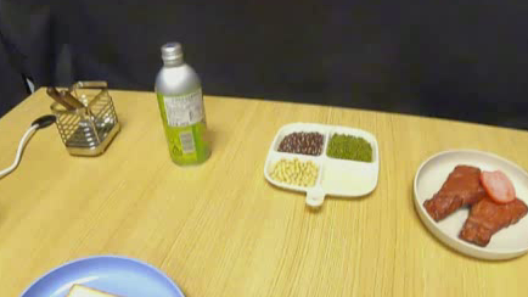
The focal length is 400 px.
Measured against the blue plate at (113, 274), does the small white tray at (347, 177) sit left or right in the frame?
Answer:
Right.
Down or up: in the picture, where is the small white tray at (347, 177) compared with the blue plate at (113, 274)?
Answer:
Up.
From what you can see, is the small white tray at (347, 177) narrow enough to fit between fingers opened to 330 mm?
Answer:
Yes.
